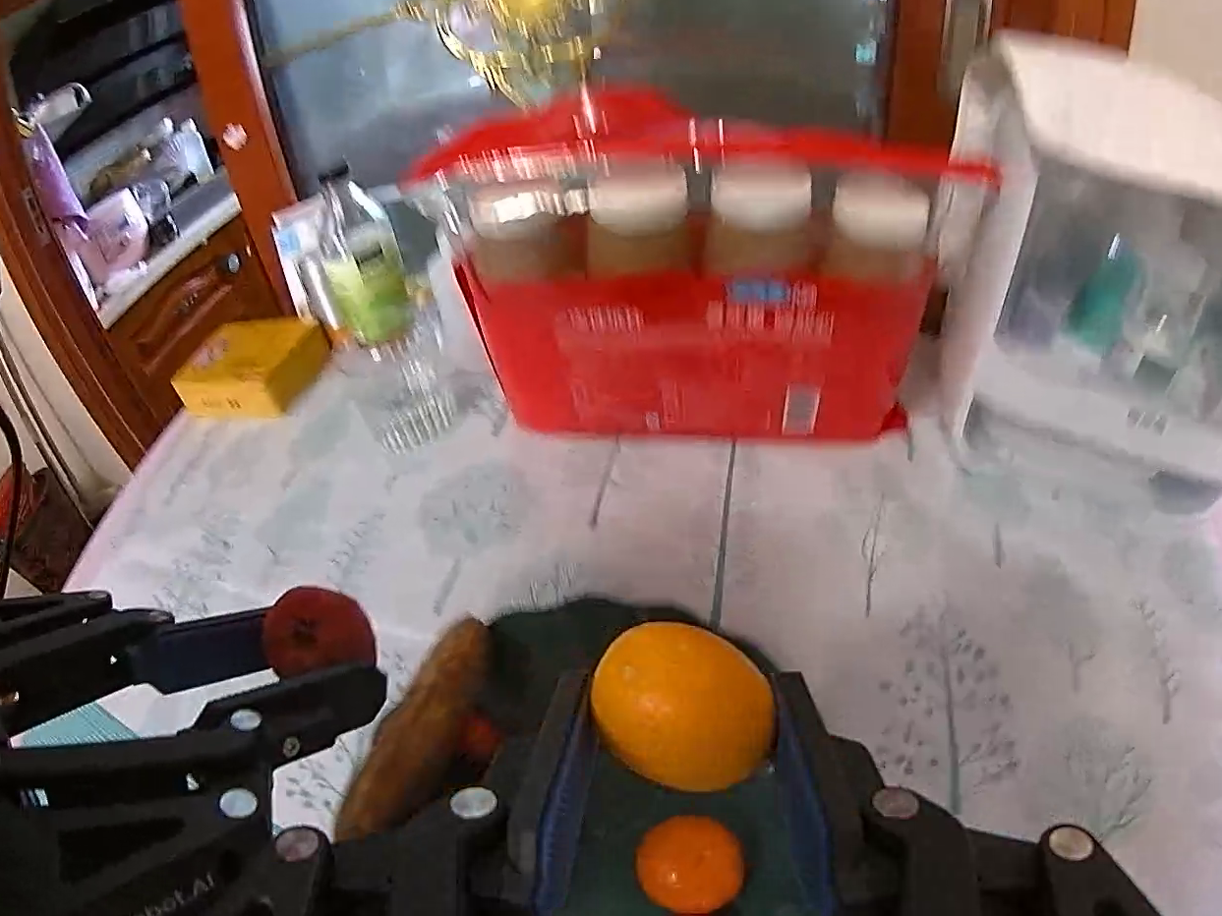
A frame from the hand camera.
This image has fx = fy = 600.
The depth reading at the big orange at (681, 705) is 10 cm.
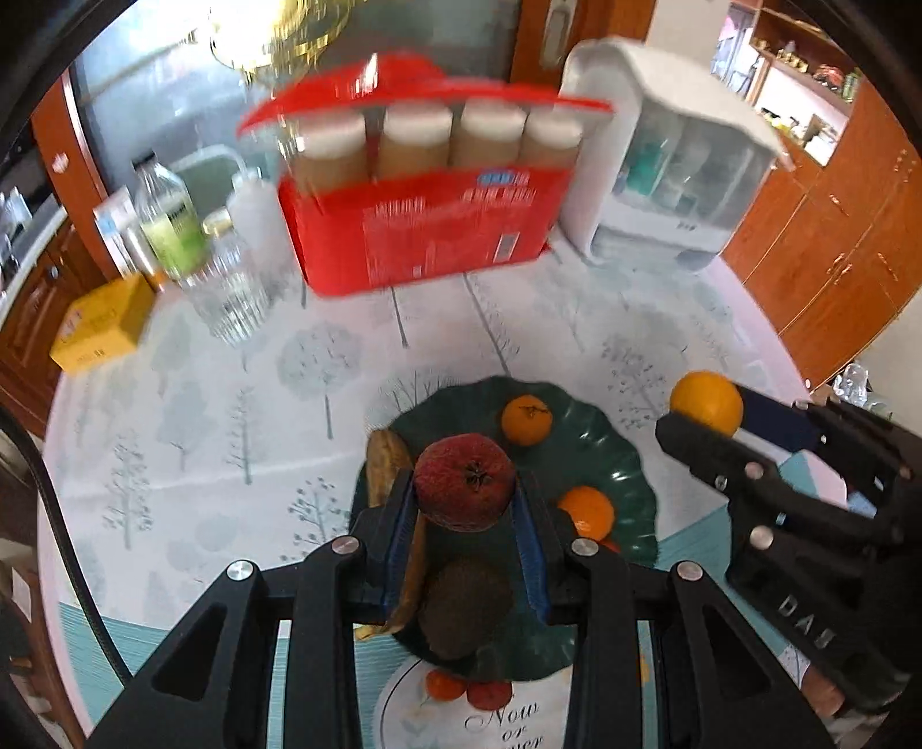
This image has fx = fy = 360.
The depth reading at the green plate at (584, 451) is 29 cm.
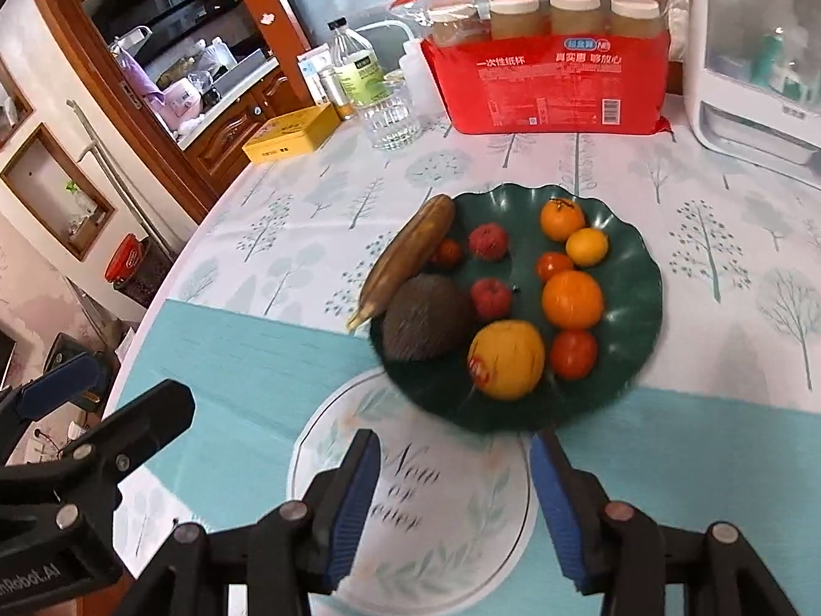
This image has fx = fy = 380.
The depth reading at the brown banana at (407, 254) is 29 cm.
